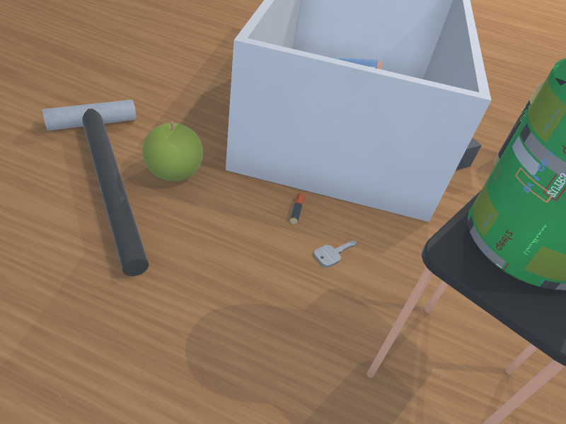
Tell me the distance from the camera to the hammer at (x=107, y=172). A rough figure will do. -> 0.51 m
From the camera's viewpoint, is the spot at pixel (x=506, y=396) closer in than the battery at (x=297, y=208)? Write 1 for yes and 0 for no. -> 1
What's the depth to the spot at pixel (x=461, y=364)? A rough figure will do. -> 0.43 m
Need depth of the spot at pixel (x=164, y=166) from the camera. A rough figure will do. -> 0.52 m
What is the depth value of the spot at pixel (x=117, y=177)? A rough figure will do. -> 0.51 m
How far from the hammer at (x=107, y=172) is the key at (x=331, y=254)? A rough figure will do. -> 0.26 m
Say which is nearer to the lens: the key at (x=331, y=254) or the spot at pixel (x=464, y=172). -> the key at (x=331, y=254)
